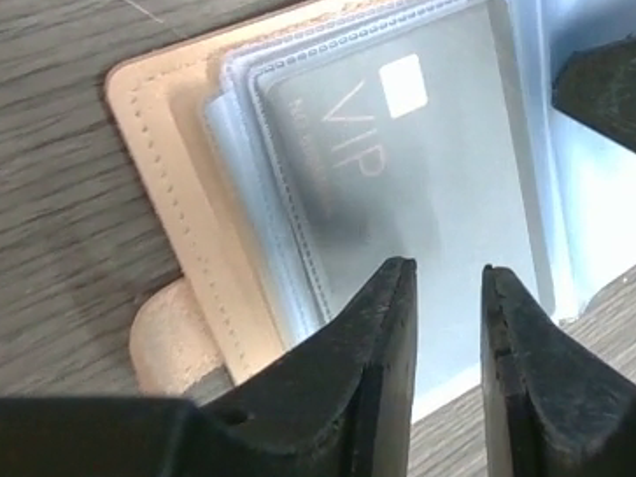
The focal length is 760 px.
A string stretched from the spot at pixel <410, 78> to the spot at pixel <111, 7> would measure fifty-seven millimetres.
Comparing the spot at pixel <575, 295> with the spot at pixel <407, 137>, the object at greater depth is the spot at pixel <575, 295>.
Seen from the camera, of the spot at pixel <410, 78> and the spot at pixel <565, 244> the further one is the spot at pixel <565, 244>.
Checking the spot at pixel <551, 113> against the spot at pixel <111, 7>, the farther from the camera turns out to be the spot at pixel <551, 113>.
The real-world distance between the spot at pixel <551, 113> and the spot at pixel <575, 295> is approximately fifty-eight millimetres.
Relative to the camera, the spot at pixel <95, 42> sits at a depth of one hundred twenty-nine millimetres.
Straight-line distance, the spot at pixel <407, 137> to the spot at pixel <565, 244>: sixty-two millimetres.
